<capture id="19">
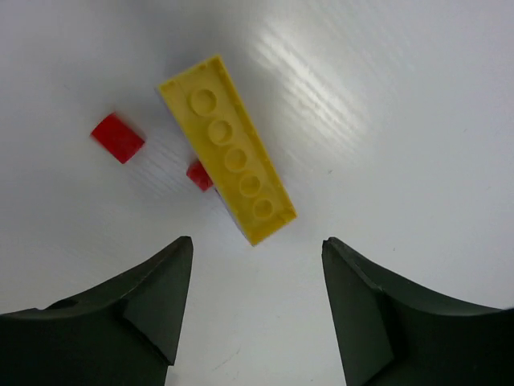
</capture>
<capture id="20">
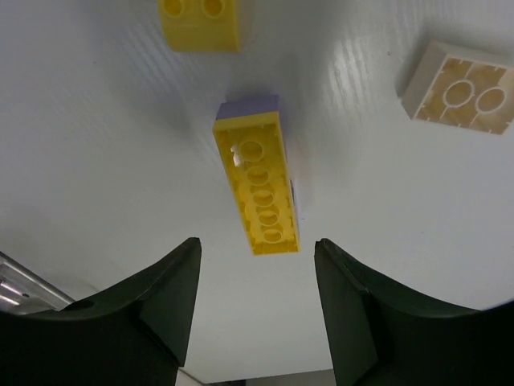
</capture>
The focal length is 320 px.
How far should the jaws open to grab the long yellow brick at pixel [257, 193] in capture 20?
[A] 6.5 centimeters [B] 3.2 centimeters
[B]
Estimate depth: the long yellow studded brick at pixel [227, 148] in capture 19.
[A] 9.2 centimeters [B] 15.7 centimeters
[B]
